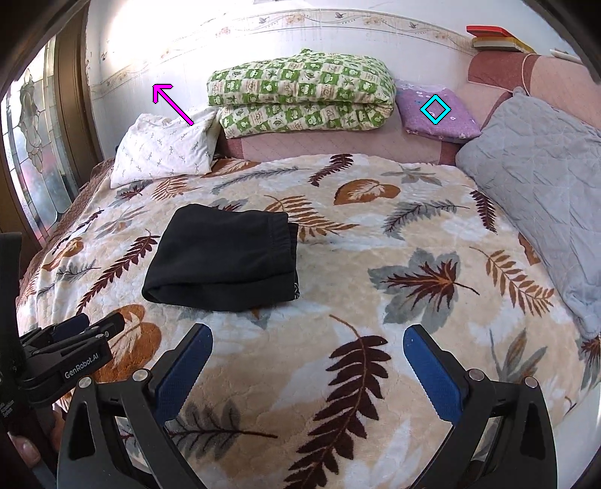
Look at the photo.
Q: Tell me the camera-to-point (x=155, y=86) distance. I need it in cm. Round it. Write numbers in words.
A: Sixty-eight centimetres
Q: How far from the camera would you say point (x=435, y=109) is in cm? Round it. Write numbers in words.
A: Fifty-two centimetres
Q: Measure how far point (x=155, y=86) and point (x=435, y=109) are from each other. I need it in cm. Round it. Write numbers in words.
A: One hundred eighteen centimetres
